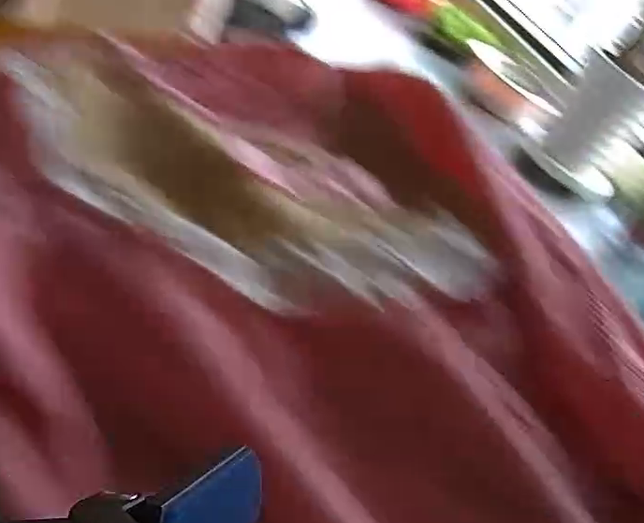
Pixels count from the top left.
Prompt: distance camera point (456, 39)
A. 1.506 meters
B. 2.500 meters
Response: B

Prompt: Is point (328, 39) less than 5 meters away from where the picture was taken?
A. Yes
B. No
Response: A

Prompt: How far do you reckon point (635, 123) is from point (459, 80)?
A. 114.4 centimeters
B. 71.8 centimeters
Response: B

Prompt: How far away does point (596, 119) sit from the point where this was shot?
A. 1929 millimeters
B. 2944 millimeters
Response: A

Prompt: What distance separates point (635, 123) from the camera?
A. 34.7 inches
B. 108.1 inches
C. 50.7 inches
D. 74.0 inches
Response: D

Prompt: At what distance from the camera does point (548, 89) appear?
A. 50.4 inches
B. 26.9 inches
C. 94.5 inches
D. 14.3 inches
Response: C

